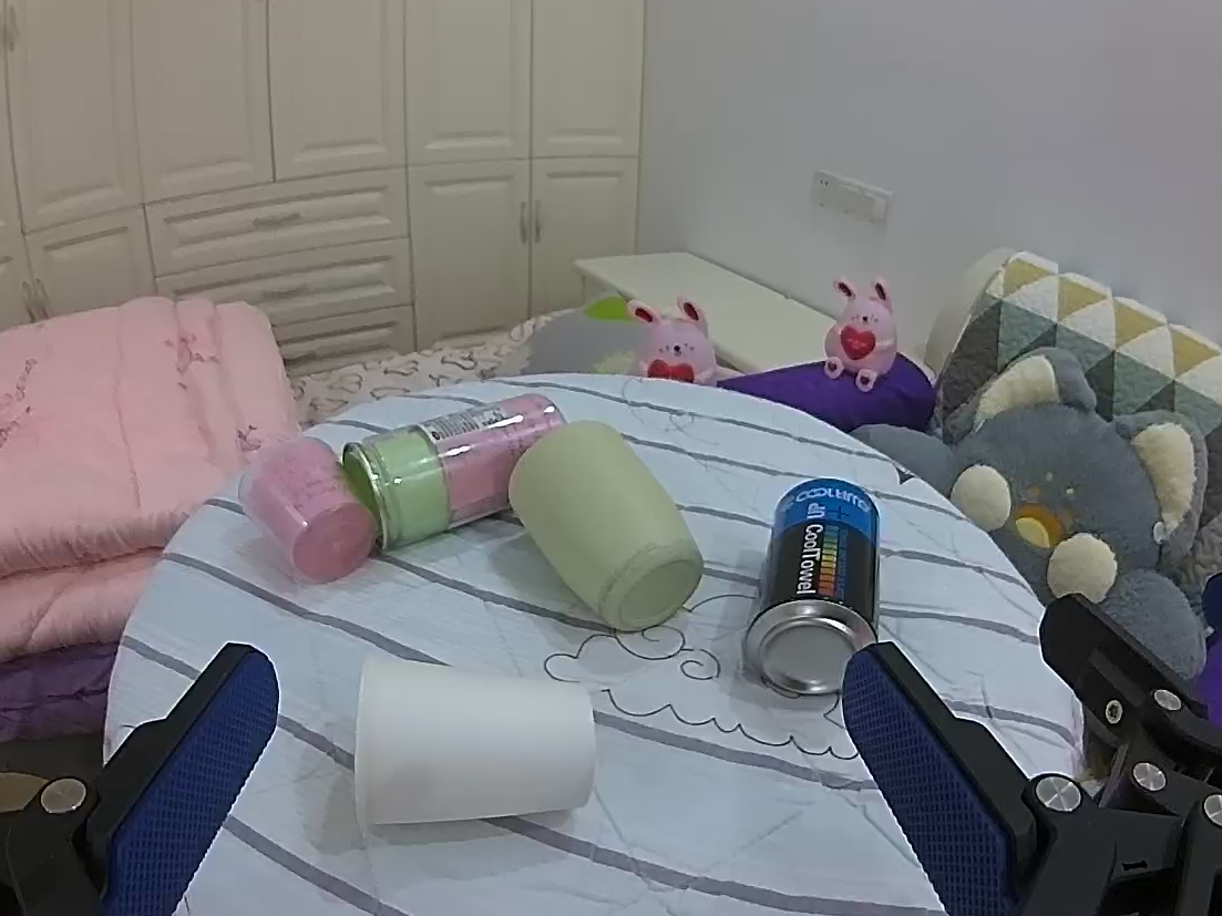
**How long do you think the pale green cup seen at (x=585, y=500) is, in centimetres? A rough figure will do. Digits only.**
12

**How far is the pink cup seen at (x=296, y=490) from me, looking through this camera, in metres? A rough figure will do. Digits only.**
0.36

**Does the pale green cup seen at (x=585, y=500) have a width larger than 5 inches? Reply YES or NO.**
NO.

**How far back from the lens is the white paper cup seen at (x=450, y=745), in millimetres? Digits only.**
218

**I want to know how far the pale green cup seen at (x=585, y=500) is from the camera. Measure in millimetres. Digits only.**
351

